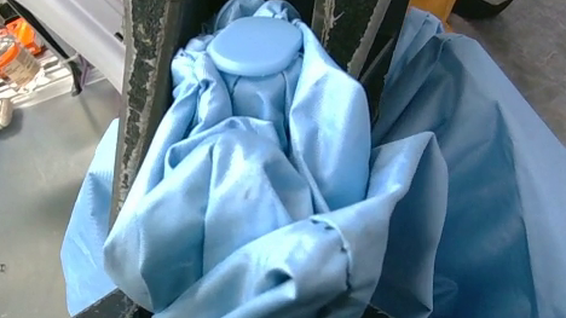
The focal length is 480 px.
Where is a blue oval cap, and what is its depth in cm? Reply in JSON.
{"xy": [254, 46], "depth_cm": 8.1}
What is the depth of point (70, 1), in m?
0.373
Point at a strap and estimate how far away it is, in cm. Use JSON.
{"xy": [469, 6], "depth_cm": 54.1}
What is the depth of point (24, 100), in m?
0.810
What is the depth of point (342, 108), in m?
0.075
